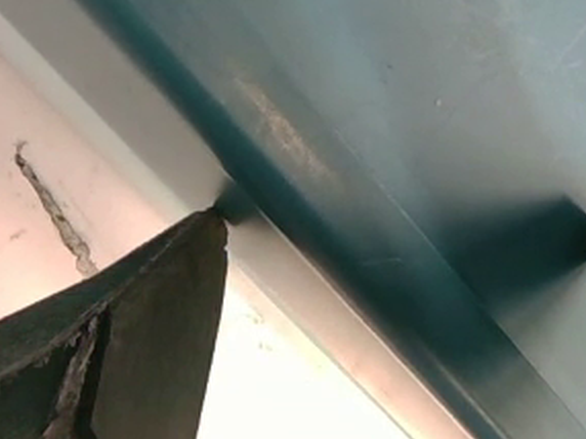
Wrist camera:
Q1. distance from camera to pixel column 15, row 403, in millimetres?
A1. 79mm.

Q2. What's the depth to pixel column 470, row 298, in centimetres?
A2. 13.8cm.

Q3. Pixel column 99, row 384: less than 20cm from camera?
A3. Yes.

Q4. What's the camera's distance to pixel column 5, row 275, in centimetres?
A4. 26.0cm.

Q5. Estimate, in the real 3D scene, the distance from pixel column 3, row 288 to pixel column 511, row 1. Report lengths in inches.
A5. 7.4in.

